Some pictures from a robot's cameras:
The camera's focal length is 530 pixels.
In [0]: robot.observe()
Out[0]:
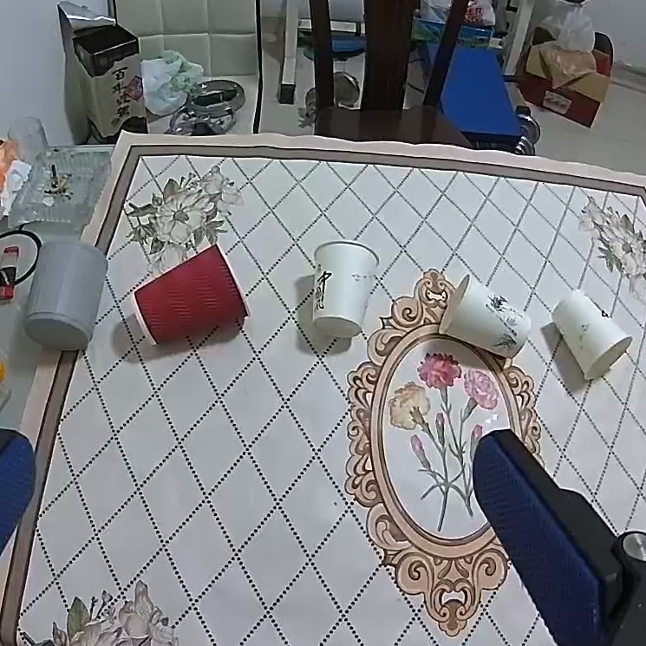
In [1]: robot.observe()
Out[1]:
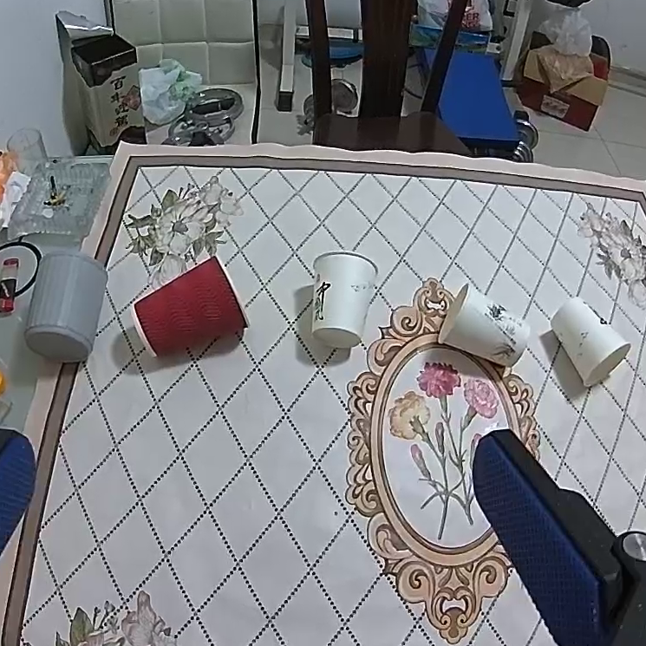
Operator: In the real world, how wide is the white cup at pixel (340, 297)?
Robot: Just about 6.3 centimeters.
